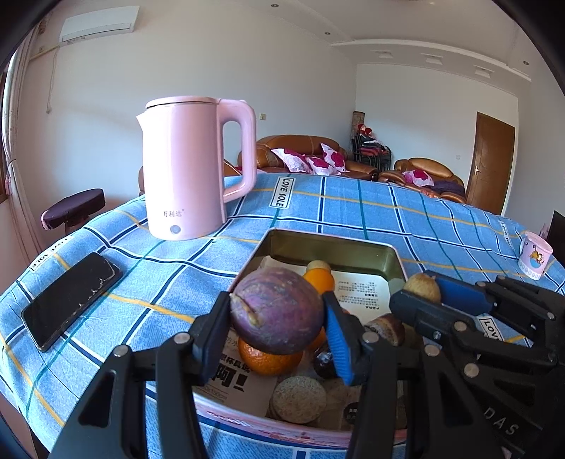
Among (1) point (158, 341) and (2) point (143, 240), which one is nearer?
(1) point (158, 341)

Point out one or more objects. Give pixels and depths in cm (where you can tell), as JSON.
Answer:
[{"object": "small pink cup", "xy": [535, 254]}, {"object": "pink electric kettle", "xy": [187, 177], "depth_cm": 27.9}, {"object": "pink tin box", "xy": [332, 247], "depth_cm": 24.5}, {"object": "blue checked tablecloth", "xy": [353, 211], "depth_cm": 38.0}, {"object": "black phone", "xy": [70, 300]}, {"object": "round purple fruit", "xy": [275, 310], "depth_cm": 9.1}]

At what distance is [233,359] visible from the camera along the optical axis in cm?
14.3

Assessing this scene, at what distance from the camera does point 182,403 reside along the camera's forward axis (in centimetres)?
4.4

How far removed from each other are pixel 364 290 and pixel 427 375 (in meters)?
0.179

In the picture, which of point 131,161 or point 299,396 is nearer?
point 299,396

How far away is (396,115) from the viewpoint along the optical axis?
320.8cm

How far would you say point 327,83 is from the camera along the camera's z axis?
296.5 cm

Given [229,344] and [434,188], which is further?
[434,188]

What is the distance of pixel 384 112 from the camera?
3.360 meters

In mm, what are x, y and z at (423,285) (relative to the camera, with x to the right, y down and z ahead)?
(85, 26, 103)

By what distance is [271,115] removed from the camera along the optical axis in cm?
253.4

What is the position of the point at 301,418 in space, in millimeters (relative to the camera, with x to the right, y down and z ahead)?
(14, 96, 87)

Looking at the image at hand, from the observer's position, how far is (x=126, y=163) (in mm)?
1599

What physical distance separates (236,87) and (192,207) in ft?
8.230

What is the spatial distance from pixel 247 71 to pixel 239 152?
108.4 centimetres

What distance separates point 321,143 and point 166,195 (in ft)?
10.296

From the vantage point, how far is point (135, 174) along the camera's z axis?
5.597 feet
